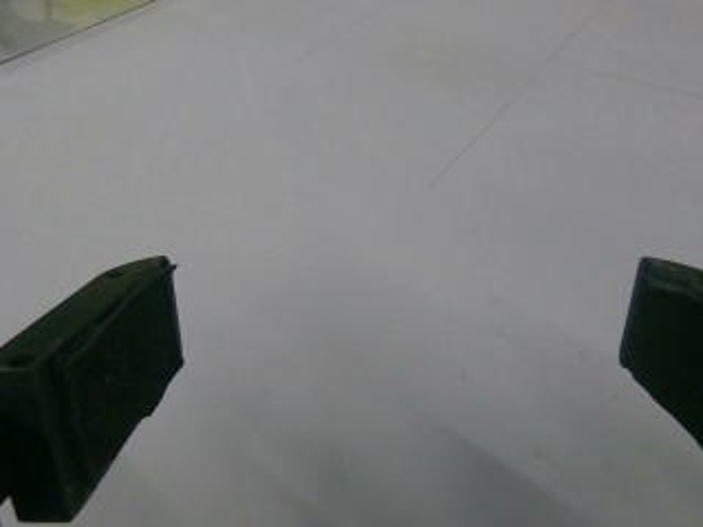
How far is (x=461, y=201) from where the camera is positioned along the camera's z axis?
18.4 centimetres

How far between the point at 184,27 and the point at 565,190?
0.836 feet

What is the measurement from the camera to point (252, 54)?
276mm

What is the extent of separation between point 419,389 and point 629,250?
0.304ft

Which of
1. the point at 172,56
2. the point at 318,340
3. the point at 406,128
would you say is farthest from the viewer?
the point at 172,56

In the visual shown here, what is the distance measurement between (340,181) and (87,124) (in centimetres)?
13.3

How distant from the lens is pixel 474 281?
15.8 cm

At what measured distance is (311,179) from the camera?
0.646 ft

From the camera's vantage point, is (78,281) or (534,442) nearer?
(534,442)

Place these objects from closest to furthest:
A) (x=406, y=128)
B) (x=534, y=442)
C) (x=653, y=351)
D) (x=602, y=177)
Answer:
1. (x=653, y=351)
2. (x=534, y=442)
3. (x=602, y=177)
4. (x=406, y=128)

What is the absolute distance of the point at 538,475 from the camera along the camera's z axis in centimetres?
11.6

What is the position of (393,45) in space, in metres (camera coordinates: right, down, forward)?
(0.024, -0.127, 0.277)

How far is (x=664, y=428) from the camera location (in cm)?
12.2

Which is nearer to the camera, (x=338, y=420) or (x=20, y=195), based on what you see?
(x=338, y=420)

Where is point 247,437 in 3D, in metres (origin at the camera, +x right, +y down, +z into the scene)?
(-0.027, 0.046, 0.126)

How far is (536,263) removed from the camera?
162 millimetres

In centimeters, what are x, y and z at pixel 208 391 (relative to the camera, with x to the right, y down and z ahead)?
(-4.0, 3.6, 13.5)

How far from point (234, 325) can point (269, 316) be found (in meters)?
0.011

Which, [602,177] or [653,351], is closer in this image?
[653,351]

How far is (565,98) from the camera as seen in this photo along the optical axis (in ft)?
0.761

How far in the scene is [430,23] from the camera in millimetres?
296

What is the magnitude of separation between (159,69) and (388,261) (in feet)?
0.625

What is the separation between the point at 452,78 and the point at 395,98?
36 mm
